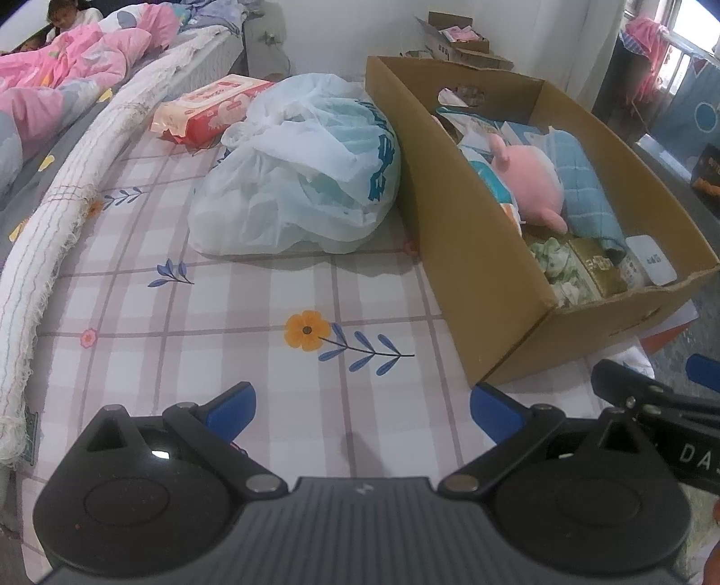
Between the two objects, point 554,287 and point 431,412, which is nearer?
point 431,412

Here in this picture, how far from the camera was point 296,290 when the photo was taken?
11.03 inches

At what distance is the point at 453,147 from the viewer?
0.21 m

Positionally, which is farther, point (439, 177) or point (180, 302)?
point (180, 302)

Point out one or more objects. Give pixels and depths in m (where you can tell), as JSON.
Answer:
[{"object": "pink plush toy", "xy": [531, 185], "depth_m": 0.290}, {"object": "cardboard box", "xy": [477, 288], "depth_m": 0.210}, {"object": "long white bolster", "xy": [59, 203]}, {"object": "filled white plastic bag", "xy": [306, 167], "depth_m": 0.226}, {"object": "rolled blue towel", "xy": [581, 185], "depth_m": 0.307}]

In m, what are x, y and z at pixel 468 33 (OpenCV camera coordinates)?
(0.515, -1.373, 1.201)

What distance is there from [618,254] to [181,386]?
0.44 m

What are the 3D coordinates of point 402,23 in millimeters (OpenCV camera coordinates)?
(206, -1559, 1333)

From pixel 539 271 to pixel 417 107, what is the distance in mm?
181

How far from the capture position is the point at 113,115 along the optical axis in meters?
0.36

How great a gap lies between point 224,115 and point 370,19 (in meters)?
1.58

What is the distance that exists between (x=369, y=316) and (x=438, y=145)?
0.14m

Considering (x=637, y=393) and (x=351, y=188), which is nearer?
(x=637, y=393)

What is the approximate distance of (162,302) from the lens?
263mm

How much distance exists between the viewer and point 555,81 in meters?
1.14

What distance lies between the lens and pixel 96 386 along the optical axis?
0.21m

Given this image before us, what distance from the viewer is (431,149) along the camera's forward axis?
23.4 centimetres

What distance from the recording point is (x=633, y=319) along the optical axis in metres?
0.20
